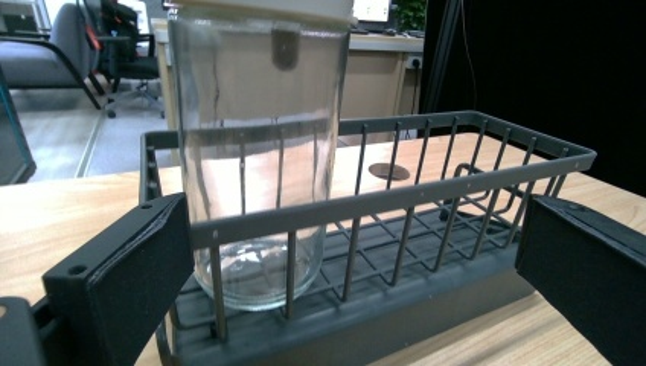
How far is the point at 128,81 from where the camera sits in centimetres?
328.8

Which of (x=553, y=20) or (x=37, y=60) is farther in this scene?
(x=37, y=60)

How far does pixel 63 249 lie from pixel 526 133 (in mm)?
325

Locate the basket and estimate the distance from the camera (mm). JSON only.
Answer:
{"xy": [427, 189], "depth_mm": 133}

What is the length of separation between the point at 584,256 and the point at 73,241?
0.295 meters

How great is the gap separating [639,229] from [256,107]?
1.299 ft

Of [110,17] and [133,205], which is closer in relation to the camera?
[133,205]

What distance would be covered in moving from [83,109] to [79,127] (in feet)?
1.571

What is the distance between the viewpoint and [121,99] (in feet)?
9.405

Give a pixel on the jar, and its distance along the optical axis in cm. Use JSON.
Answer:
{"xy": [259, 144], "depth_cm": 8.8}

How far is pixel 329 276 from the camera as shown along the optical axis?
0.535ft

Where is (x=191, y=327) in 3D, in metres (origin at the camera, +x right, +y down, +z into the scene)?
(-0.052, 0.057, 0.130)

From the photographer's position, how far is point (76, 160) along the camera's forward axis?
5.796ft

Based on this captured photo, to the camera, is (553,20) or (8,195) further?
(553,20)

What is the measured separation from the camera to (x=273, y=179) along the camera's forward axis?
96 millimetres

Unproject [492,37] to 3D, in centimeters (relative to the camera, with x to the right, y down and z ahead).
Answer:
(57.7, -49.6, 111.6)

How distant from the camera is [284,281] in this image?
13.4cm

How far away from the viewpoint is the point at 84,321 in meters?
0.055

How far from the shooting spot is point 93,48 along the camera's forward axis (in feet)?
7.992
